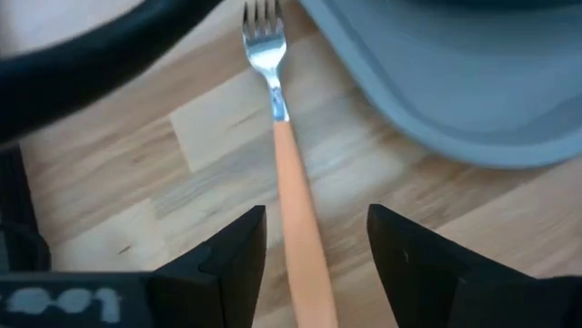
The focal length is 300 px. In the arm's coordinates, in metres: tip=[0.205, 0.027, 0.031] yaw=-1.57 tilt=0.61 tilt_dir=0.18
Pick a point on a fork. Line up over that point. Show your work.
Fork: pixel (264, 27)
Spot straight below the gripper: (324, 226)
Error right in the picture ≈ -0.034 m
Error up in the picture ≈ 0.121 m
Picture right, in the arm's axes = (cos(yaw), sin(yaw)) = (cos(-1.57), sin(-1.57)) = (0.001, -1.000)
Picture up, in the arm's axes = (-sin(yaw), cos(yaw)) = (1.000, 0.001)
Move = error right × picture right + error up × picture up = -0.034 × (0.001, -1.000) + 0.121 × (1.000, 0.001) = (0.121, 0.034) m
Target = tip + move = (0.205, 0.027) + (0.121, 0.034) = (0.326, 0.061) m
Length of the move = √(0.121² + 0.034²) = 0.126 m
Lined up to begin with (within 0.02 m)? 0.126 ≥ 0.02, so no
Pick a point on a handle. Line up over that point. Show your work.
Handle: pixel (310, 283)
Spot straight below the gripper: (324, 226)
Error right in the picture ≈ -0.007 m
Error up in the picture ≈ -0.027 m
Picture right, in the arm's axes = (cos(yaw), sin(yaw)) = (cos(-1.57), sin(-1.57)) = (0.001, -1.000)
Picture up, in the arm's axes = (-sin(yaw), cos(yaw)) = (1.000, 0.001)
Move = error right × picture right + error up × picture up = -0.007 × (0.001, -1.000) + (-0.027) × (1.000, 0.001) = (-0.027, 0.007) m
Target = tip + move = (0.205, 0.027) + (-0.027, 0.007) = (0.178, 0.034) m
Length of the move = √((-0.027)² + 0.007²) = 0.028 m
Lined up to begin with (within 0.02 m)? 0.028 ≥ 0.02, so no
